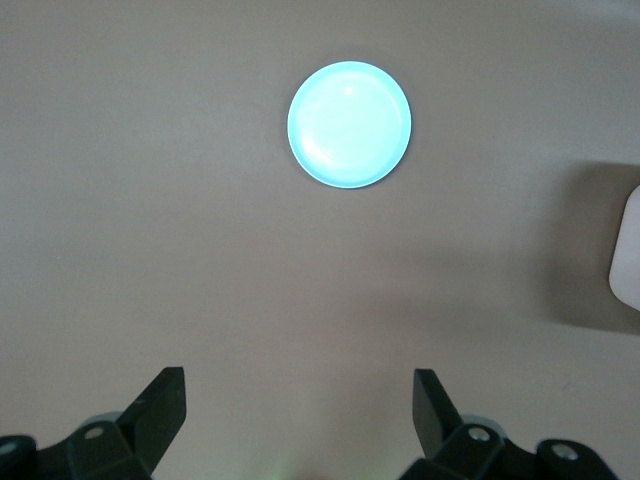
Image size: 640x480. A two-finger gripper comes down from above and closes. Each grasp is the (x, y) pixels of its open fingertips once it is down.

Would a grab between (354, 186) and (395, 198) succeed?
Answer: No

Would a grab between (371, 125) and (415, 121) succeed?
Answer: Yes

